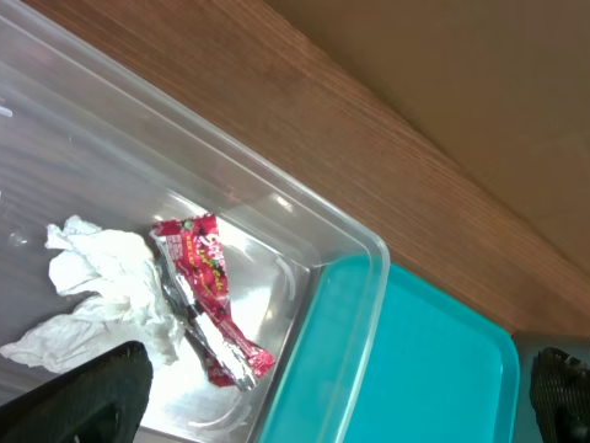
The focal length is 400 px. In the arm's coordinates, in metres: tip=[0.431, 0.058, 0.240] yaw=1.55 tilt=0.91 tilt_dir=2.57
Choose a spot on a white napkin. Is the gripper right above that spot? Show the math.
White napkin: at (102, 265)
Where the gripper would land: (158, 344)
Error right in the picture ≈ -0.042 m
Error up in the picture ≈ 0.051 m
Picture right, in the arm's axes = (cos(yaw), sin(yaw)) = (cos(1.55), sin(1.55)) = (0.021, 1.000)
Picture up, in the arm's axes = (-sin(yaw), cos(yaw)) = (-1.000, 0.021)
Move = error right × picture right + error up × picture up = -0.042 × (0.021, 1.000) + 0.051 × (-1.000, 0.021) = (-0.052, -0.041) m
Goal = tip + move = (0.431, 0.058) + (-0.052, -0.041) = (0.379, 0.017) m
Length of the move = √((-0.052)² + (-0.041)²) = 0.066 m
Lined up (within 0.02 m)? 0.066 ≥ 0.02, so no
